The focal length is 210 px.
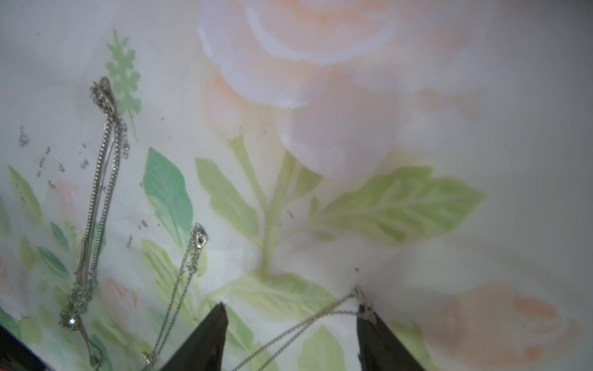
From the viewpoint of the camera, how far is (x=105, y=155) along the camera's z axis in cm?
12.4

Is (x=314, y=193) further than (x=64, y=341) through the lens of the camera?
No

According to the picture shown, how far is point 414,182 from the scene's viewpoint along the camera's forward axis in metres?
0.08

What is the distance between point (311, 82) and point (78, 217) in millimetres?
182

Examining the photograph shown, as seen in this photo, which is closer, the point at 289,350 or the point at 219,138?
the point at 219,138

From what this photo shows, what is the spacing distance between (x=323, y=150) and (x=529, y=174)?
0.07 metres

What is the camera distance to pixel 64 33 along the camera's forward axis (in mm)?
112

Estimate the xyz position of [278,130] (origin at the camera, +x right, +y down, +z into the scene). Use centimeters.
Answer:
(-0.5, -2.6, 9.0)

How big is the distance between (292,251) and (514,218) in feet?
0.28

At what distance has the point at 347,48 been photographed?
0.247ft

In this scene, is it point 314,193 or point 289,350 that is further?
point 289,350

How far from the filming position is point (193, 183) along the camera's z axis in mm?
111

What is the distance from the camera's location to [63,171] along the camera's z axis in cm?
14.1

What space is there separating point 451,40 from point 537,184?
0.172ft

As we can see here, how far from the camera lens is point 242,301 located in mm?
121

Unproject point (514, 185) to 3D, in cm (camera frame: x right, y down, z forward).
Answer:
(7.6, -0.3, 7.1)

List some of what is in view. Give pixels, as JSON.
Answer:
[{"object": "silver necklace", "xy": [305, 328]}]

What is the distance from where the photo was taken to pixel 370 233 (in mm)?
89
